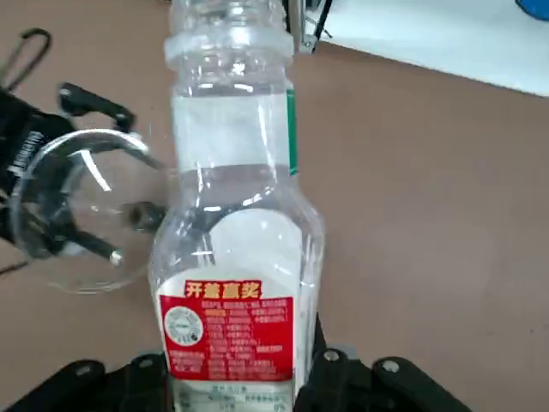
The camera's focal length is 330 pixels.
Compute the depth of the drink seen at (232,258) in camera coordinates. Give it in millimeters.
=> I'd estimate 98 millimeters.
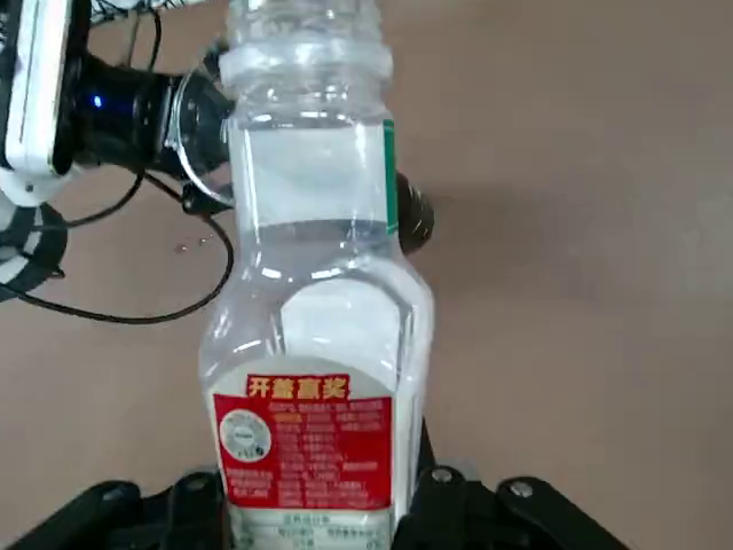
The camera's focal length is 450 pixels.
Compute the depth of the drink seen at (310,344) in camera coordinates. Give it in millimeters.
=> I'd estimate 97 millimeters.
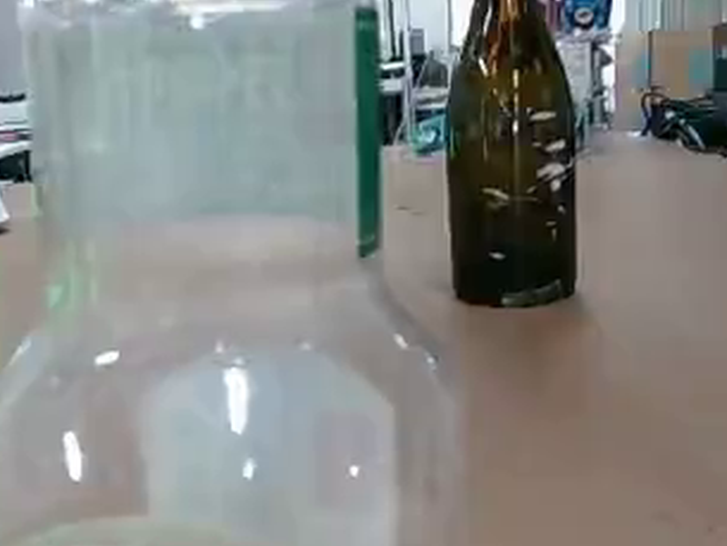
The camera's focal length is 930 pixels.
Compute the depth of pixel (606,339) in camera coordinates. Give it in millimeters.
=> I'd estimate 545 millimeters.
